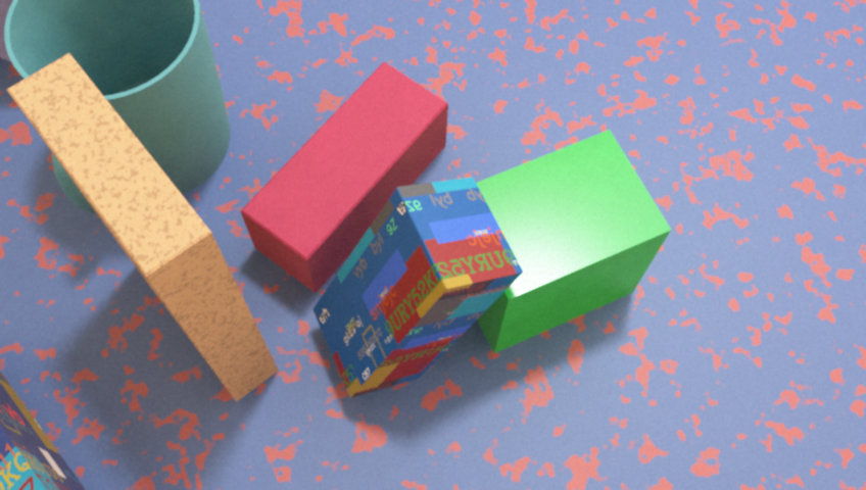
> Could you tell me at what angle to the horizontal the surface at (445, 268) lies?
About 27 deg
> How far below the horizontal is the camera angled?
About 66 deg
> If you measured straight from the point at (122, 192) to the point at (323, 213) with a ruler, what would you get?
About 14.8 cm
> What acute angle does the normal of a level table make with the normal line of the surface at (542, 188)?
About 0 deg
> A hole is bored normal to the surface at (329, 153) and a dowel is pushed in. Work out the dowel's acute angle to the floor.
About 90 deg
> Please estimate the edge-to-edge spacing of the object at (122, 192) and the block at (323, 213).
About 3.0 cm
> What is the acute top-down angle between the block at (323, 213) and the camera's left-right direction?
About 53 deg
